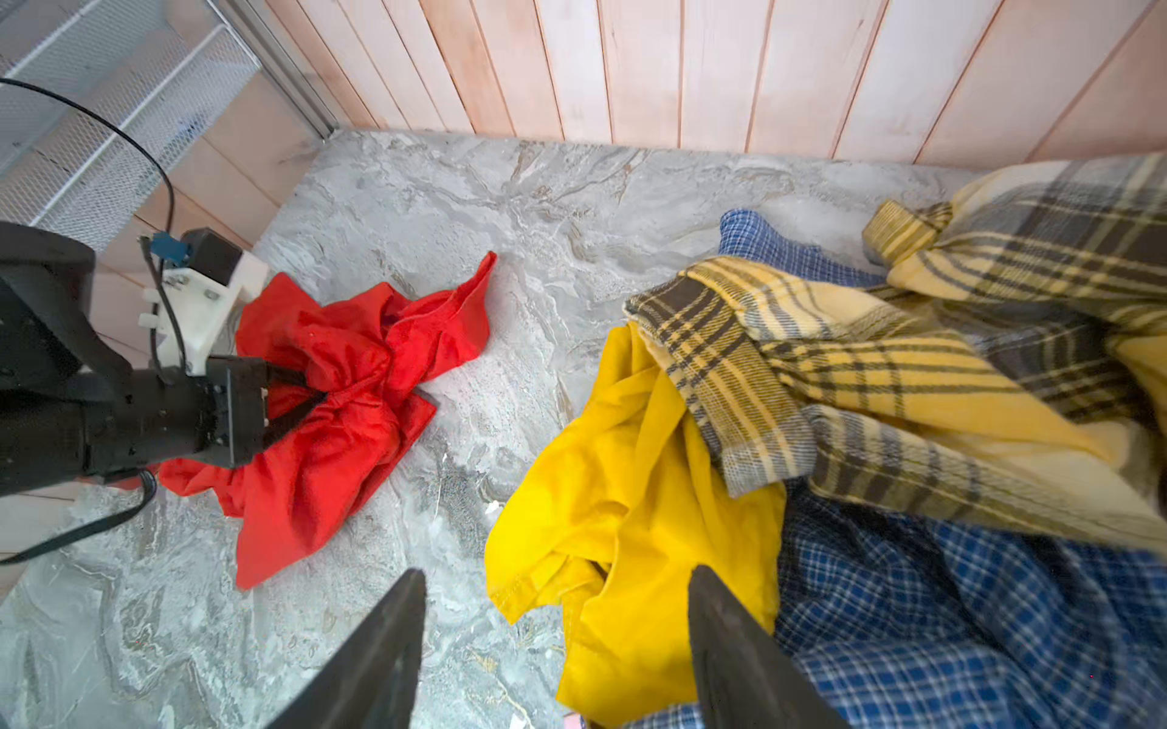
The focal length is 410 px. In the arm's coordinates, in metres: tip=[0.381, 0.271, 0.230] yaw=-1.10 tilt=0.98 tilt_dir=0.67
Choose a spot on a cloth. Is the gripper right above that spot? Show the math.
Cloth: pixel (366, 345)
Spot straight below the gripper: (617, 587)
Gap right in the picture ≈ -0.219 m
Gap up in the picture ≈ 0.180 m
Picture right, in the arm's axes = (cos(yaw), sin(yaw)) = (cos(-1.10), sin(-1.10)) = (0.454, -0.891)
Picture up, in the arm's axes = (-sin(yaw), cos(yaw)) = (0.891, 0.454)
Move = gap right × picture right + gap up × picture up = -0.219 × (0.454, -0.891) + 0.180 × (0.891, 0.454) = (0.061, 0.277) m
Target = tip + move = (0.381, 0.271) + (0.061, 0.277) = (0.442, 0.548) m
Distance to move = √(0.061² + 0.277²) = 0.284 m
Lined up (within 0.02 m)? 0.284 ≥ 0.02, so no
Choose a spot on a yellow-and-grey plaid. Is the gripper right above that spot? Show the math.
Yellow-and-grey plaid: pixel (926, 401)
Spot straight below the gripper: (617, 587)
Gap right in the picture ≈ 0.123 m
Gap up in the picture ≈ 0.056 m
Picture right, in the arm's axes = (cos(yaw), sin(yaw)) = (cos(-1.10), sin(-1.10)) = (0.454, -0.891)
Picture up, in the arm's axes = (-sin(yaw), cos(yaw)) = (0.891, 0.454)
Move = gap right × picture right + gap up × picture up = 0.123 × (0.454, -0.891) + 0.056 × (0.891, 0.454) = (0.106, -0.084) m
Target = tip + move = (0.381, 0.271) + (0.106, -0.084) = (0.487, 0.187) m
Distance to move = √(0.106² + (-0.084)²) = 0.135 m
Lined up (within 0.02 m)? 0.135 ≥ 0.02, so no
